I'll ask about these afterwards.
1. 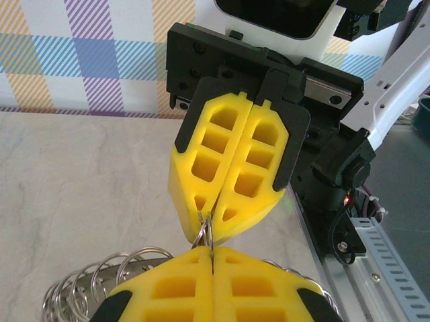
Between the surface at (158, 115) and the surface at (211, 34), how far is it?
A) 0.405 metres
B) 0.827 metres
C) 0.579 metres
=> C) 0.579 metres
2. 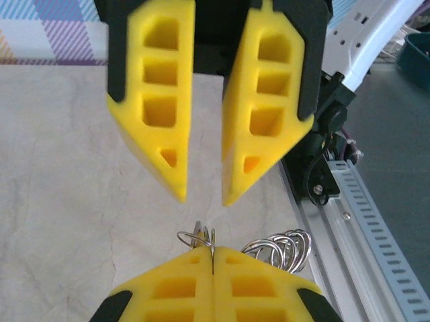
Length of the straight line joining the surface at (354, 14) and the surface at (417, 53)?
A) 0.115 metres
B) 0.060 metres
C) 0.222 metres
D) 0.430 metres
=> D) 0.430 metres
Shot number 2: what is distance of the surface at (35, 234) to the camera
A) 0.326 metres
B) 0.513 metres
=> A) 0.326 metres
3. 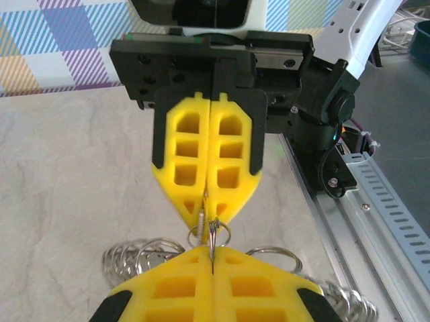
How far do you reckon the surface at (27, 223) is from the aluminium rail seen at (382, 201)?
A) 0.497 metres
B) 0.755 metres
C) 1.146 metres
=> A) 0.497 metres
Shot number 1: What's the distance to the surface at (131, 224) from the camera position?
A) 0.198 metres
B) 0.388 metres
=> B) 0.388 metres
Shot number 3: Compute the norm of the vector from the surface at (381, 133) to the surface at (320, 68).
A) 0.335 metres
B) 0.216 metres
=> B) 0.216 metres
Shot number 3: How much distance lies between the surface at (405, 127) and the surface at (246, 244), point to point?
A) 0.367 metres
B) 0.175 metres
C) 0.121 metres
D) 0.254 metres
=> A) 0.367 metres
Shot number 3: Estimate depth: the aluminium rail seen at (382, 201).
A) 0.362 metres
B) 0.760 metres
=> A) 0.362 metres
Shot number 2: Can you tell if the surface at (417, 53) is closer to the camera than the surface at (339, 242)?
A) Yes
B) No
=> B) No
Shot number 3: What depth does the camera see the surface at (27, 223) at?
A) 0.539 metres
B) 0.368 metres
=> B) 0.368 metres
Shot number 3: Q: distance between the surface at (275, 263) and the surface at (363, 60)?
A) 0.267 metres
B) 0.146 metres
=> A) 0.267 metres
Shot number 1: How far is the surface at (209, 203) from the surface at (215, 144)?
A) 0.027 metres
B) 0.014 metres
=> A) 0.027 metres
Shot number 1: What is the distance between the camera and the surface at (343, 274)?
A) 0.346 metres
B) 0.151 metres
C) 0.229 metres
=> A) 0.346 metres
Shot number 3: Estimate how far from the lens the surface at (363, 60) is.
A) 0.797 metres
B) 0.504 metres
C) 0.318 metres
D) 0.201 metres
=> C) 0.318 metres
